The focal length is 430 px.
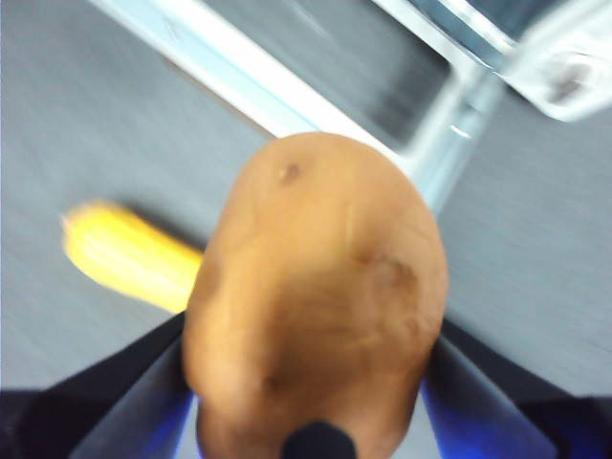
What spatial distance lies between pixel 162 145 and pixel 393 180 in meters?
0.256

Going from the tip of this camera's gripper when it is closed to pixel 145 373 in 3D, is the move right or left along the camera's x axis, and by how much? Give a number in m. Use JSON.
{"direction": "left", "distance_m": 0.034}

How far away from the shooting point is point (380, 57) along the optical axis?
1.175 ft

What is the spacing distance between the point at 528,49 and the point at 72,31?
1.071 feet

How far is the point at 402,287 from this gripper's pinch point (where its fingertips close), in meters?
0.054

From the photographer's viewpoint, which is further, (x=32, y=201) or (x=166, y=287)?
(x=32, y=201)

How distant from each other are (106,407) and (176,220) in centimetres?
24.6

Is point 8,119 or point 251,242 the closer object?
point 251,242

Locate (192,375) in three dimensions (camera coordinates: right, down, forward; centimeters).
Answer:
(-2.5, 3.1, 9.0)

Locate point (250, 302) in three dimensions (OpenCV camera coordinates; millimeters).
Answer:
(-12, 14, 81)

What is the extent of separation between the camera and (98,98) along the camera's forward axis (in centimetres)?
30.3

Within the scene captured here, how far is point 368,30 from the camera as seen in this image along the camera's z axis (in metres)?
0.357

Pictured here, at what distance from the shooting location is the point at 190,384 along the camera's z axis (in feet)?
0.304

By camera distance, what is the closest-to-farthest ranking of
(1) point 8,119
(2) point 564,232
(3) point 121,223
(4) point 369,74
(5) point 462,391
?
(5) point 462,391, (3) point 121,223, (1) point 8,119, (4) point 369,74, (2) point 564,232

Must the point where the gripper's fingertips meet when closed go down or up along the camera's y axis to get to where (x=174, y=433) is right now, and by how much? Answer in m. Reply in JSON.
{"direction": "down", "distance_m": 0.024}

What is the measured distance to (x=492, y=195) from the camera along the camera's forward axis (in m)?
0.373

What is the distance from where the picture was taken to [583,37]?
281 millimetres

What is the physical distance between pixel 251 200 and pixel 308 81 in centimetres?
27.4

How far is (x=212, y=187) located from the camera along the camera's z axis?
1.042 ft

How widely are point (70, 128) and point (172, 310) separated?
14.5cm

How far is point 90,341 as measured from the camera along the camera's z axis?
0.291 meters

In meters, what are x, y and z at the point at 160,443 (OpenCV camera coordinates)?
(-0.034, 0.048, 0.097)

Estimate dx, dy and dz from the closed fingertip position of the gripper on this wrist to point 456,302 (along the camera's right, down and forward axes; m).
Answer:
(0.118, 0.035, 0.222)

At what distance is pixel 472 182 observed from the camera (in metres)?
0.370

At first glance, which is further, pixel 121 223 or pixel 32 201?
pixel 32 201

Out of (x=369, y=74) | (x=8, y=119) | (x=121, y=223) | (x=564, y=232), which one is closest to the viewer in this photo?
(x=121, y=223)

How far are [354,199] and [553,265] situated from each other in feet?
1.177
